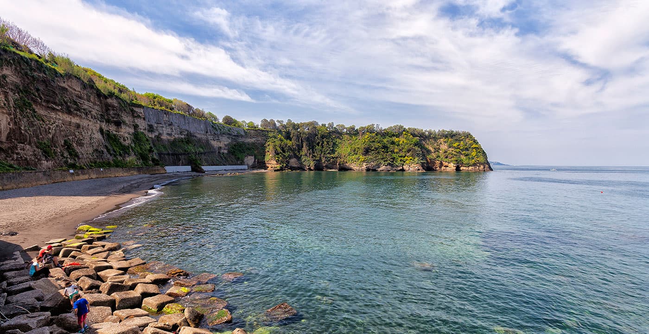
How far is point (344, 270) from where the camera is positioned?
50.3 feet

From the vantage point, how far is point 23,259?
14.1m

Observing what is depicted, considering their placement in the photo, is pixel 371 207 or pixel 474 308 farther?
pixel 371 207

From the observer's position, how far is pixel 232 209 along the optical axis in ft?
107

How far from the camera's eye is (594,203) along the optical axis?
39.4m

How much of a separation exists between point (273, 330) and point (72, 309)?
24.1 feet

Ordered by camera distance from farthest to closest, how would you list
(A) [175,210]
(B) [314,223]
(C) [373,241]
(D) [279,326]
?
(A) [175,210] → (B) [314,223] → (C) [373,241] → (D) [279,326]

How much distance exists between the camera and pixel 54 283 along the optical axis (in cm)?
1163

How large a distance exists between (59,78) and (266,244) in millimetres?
57419

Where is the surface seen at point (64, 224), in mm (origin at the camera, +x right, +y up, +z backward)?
(-21419, -4719, -22312)

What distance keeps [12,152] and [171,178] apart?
3851 centimetres

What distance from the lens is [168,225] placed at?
24141 millimetres

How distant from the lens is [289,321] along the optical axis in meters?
10.5

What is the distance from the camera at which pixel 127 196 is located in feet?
126

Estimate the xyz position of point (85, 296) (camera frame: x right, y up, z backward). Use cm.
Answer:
(-943, -509, -1066)

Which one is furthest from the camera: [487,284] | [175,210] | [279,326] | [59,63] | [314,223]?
[59,63]

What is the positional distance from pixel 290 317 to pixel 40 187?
1725 inches

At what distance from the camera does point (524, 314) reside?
36.4 ft

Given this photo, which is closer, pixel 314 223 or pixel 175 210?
pixel 314 223

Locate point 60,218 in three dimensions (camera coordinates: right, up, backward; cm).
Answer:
(-2334, -454, -2397)

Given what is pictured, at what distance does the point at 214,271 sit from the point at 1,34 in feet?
195

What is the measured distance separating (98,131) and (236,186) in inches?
1281

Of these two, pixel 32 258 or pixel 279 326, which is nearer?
pixel 279 326
